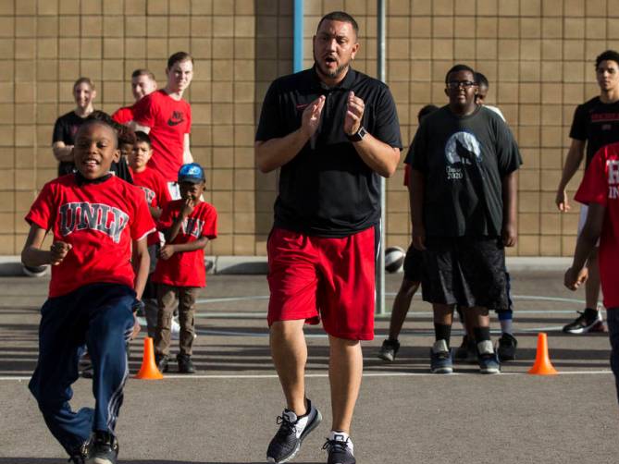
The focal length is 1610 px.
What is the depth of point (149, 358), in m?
10.844
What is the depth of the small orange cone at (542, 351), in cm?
1106.2
